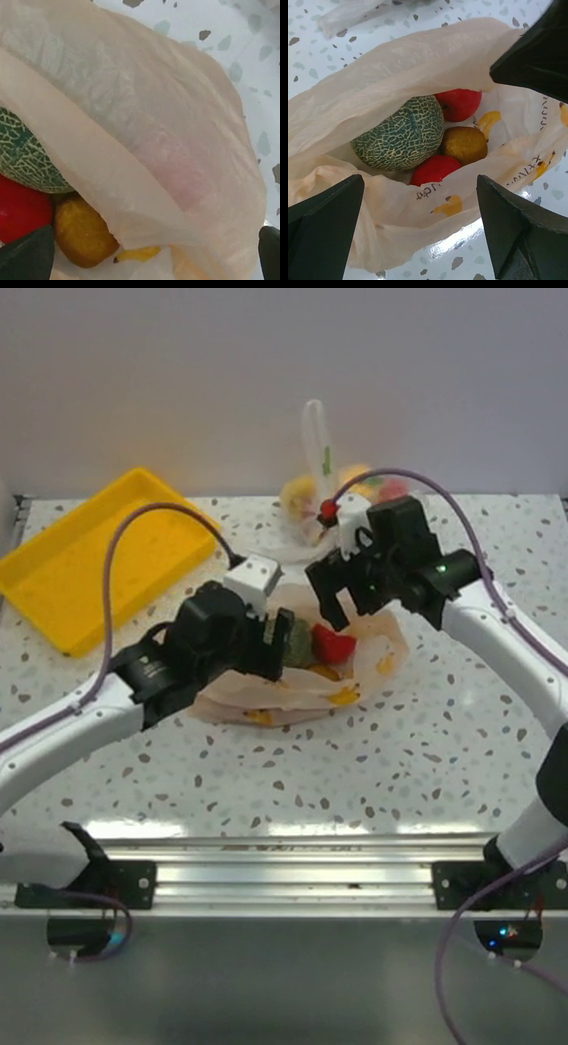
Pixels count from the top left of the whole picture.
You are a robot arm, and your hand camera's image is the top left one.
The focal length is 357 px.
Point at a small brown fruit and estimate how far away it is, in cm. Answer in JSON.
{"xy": [82, 231], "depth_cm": 29.5}
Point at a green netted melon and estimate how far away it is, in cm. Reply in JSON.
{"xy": [12, 145], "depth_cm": 22.7}
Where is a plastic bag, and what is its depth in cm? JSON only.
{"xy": [161, 114], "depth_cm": 20.7}
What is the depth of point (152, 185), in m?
0.18
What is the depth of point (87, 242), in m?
0.30
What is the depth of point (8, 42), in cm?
18.6
